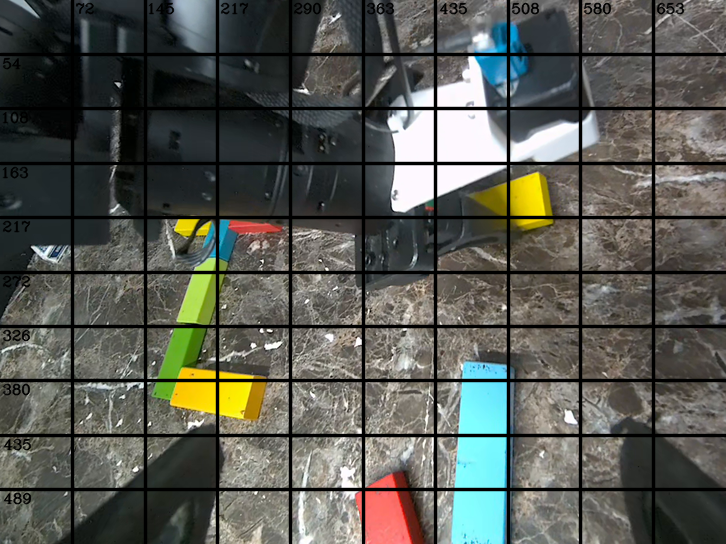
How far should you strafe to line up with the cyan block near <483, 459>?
right: 3.8 cm
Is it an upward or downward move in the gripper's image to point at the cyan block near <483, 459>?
down
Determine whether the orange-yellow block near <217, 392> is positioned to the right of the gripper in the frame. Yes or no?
no
